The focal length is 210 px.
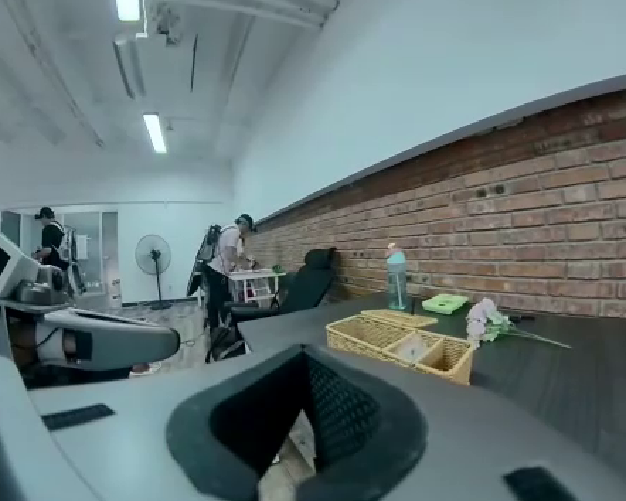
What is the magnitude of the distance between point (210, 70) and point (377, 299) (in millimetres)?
3075

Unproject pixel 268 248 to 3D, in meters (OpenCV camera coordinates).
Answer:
(-0.649, -0.030, 3.079)

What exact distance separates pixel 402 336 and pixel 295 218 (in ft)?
6.147

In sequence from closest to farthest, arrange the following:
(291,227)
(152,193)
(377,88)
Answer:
(377,88)
(291,227)
(152,193)

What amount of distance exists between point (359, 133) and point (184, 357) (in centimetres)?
250.4

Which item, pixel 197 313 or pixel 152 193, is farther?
pixel 152 193

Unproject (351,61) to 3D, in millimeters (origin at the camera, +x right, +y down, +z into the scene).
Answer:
(248, -1166, 1053)

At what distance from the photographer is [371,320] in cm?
54.3

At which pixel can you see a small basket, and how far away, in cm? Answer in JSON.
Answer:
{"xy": [402, 344], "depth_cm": 38.1}

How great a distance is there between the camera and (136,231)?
12.218ft

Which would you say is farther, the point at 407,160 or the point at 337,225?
the point at 337,225

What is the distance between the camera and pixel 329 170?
1383mm

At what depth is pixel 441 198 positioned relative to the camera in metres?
0.869

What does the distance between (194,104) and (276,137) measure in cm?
172.8

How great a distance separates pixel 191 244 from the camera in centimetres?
428.4

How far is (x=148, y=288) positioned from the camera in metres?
3.854

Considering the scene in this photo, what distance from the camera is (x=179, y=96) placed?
7.012 ft

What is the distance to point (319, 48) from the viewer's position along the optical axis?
51.98 inches
